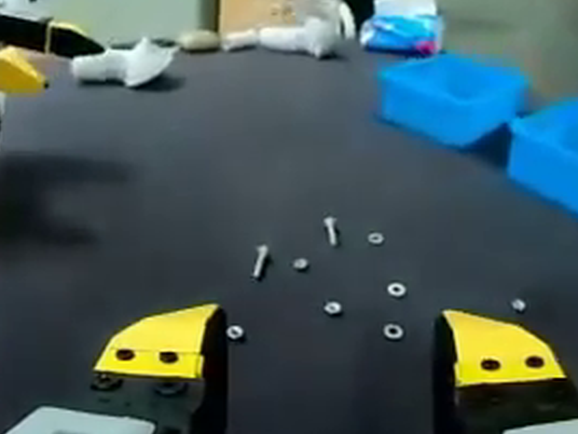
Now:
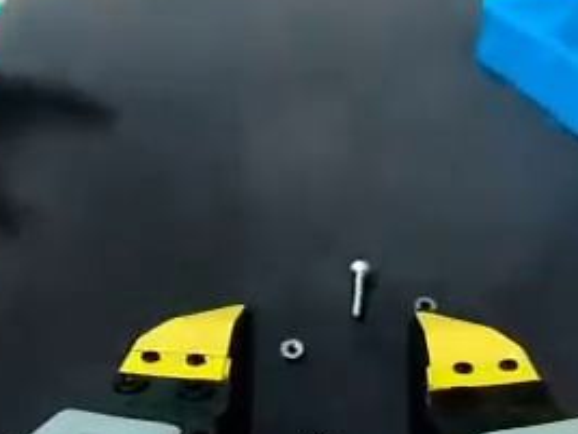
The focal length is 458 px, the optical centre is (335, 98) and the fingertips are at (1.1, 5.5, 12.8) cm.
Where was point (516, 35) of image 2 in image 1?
[409, 92]
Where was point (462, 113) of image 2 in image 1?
[378, 156]
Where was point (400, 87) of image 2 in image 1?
[329, 139]
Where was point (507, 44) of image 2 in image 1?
[403, 100]
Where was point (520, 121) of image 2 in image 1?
[421, 152]
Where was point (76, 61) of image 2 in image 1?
[83, 145]
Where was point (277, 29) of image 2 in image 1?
[233, 114]
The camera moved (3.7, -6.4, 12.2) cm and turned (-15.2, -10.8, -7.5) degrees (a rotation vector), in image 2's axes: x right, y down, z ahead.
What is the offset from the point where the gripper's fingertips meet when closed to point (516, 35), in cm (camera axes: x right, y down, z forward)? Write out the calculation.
Match in image 1: (409, 92)
Lens distortion: too large to triangulate
Estimated depth ≈ 30.4 cm
Right of the camera ≈ 12.8 cm
Down from the camera ≈ -4.4 cm
From the fingertips = (right, down, depth) - fingertips = (12.8, -4.4, 30.4) - (1.1, 5.5, 12.8) = (11.7, -9.9, 17.6) cm
Would the fingertips close on that exact spot? no
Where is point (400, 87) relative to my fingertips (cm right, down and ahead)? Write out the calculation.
Match in image 1: (329, 139)
Lens distortion: small
Corrected for the turn = (329, 139) rotated by (15.2, 10.8, 7.5) degrees = (420, 21)
Parallax in y = 21 - 87 = -66 px
Pixels from centre = 21 - 98 = -77 px
Depth = (focal length × move down - pixels from centre × move ahead) / parallax = (458 × (-6.4) - (-77) × 12.2) / (-66) = (-2931.2 - (-939.4)) / (-66) = -1991.8 / (-66) = 30.2 cm
Right of the camera = (x - centre x) × depth / focal length = (400 - 335) × 30.2 / 458 = 4.3 cm
Down from the camera = (y - centre y) × depth / focal length = (87 - 98) × 30.2 / 458 = -0.7 cm
From the fingertips = (right, down, depth) - fingertips = (4.3, -0.7, 30.2) - (1.1, 5.5, 12.8) = (3.2, -6.2, 17.4) cm
Would the fingertips close on that exact spot? no
